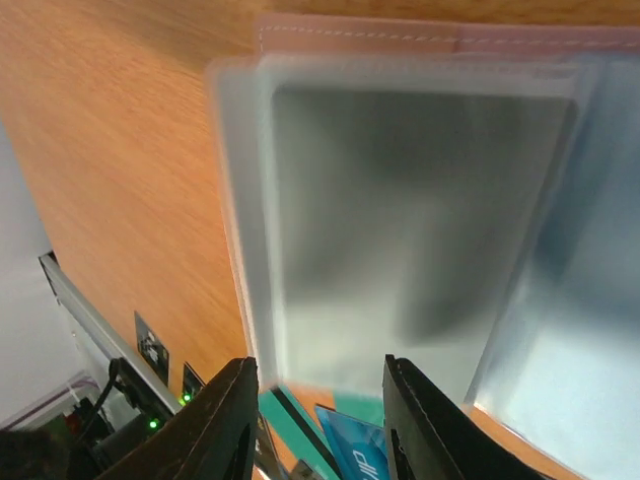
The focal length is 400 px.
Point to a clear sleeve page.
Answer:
(403,210)

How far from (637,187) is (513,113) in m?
0.030

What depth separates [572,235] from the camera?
0.087 metres

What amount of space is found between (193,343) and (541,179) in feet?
0.878

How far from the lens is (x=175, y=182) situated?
201mm

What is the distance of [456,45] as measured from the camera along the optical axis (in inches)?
3.42

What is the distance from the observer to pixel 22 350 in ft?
2.075

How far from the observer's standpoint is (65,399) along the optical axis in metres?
0.721

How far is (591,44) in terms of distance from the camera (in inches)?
2.83

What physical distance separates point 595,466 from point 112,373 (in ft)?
1.645

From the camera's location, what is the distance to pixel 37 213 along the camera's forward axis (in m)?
0.534

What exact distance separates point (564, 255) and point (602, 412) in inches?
1.77

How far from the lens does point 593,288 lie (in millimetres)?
90

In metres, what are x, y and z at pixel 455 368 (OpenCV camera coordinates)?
(0.040, 0.037, 0.116)

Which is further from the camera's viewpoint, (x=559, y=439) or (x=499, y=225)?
(x=559, y=439)

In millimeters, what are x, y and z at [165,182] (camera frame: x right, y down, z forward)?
(-81, -30, 208)

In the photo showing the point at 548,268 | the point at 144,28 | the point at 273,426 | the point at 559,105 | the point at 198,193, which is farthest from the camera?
the point at 273,426

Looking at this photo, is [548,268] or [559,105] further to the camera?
[548,268]
